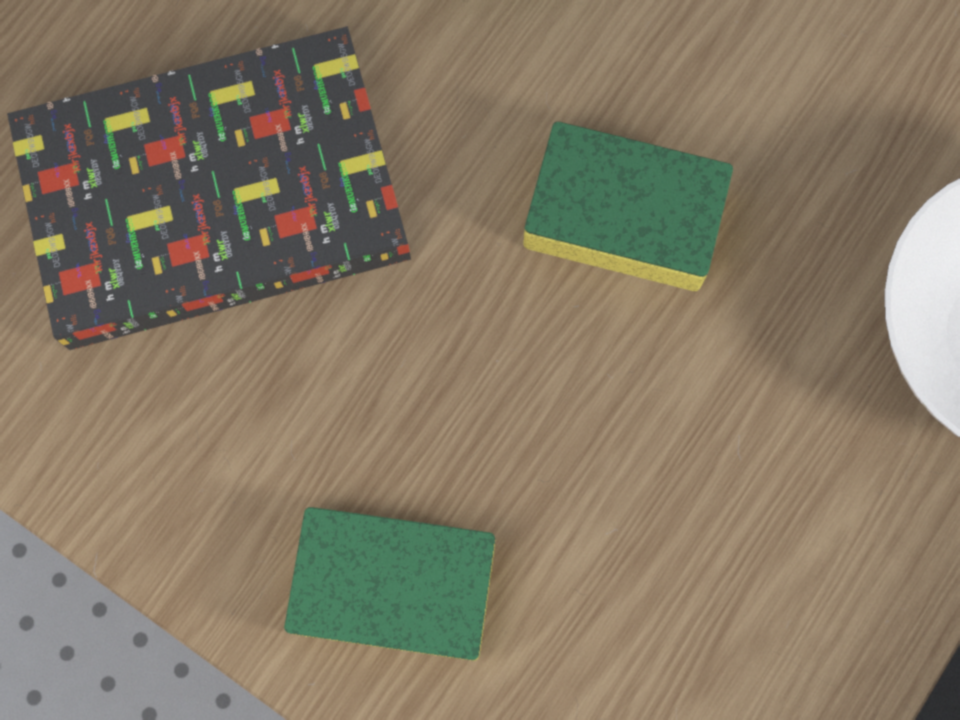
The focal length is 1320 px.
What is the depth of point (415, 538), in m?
0.742
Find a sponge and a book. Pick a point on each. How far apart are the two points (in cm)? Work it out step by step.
Sponge: pixel (390, 583), depth ≈ 73.7 cm
Book: pixel (205, 188), depth ≈ 78.8 cm
Gap in the image plane ≈ 25.4 cm
Depth gap = 78.8 − 73.7 = 5.1 cm
Distance = √(gap in the image plane² + depth gap²) = √(25.4² + 5.1²) = 25.9 cm
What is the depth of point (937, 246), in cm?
78.4
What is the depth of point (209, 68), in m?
0.806
